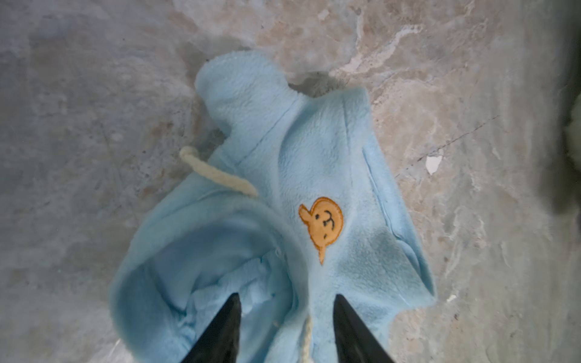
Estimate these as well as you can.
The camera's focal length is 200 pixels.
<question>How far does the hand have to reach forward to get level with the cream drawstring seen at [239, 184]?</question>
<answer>1.0 in</answer>
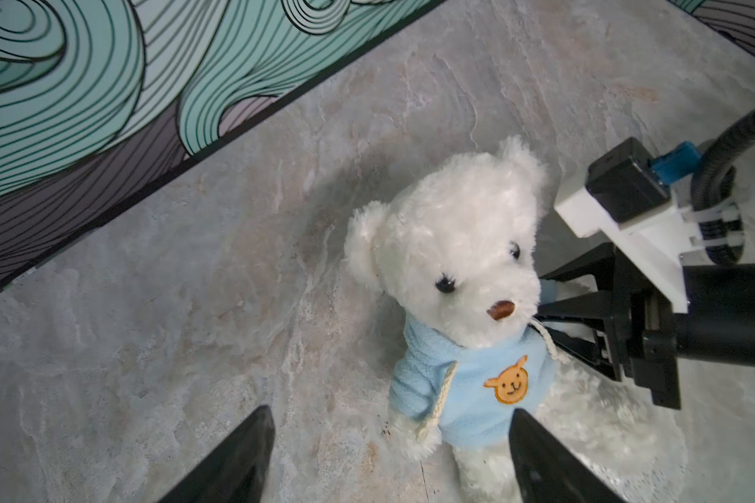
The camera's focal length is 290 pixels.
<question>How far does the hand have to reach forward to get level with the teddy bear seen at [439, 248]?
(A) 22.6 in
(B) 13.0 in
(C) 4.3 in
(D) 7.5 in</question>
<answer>(C)</answer>
